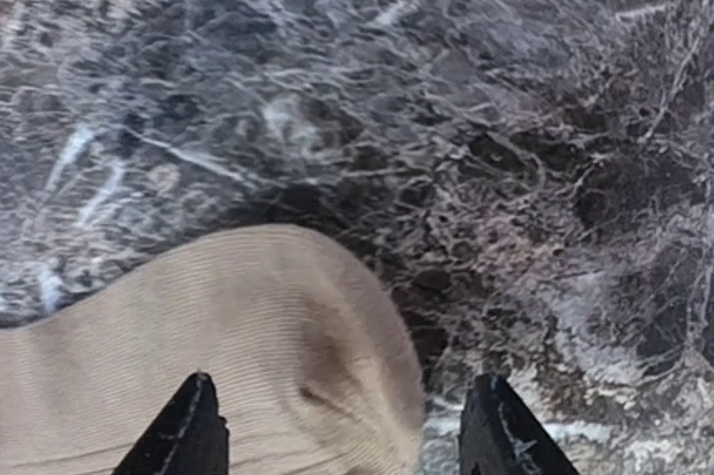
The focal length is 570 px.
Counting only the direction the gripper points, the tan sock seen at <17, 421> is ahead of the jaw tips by 0.028 m.
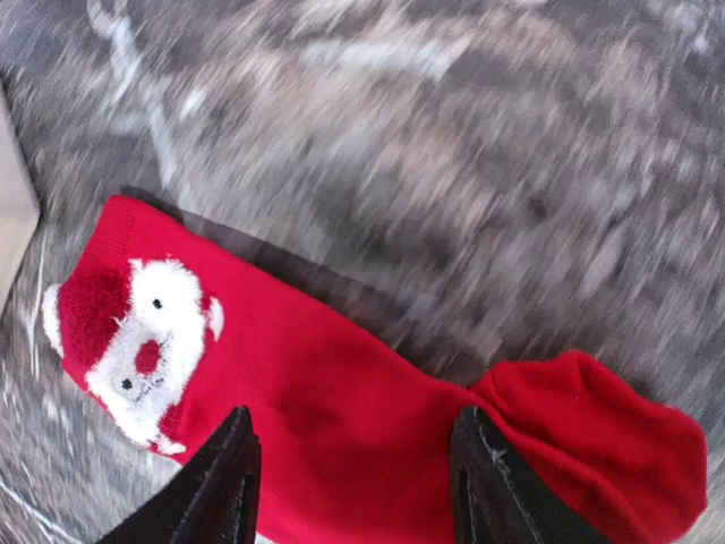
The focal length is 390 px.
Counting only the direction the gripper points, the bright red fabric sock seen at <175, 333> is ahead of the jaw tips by 0.028 m.
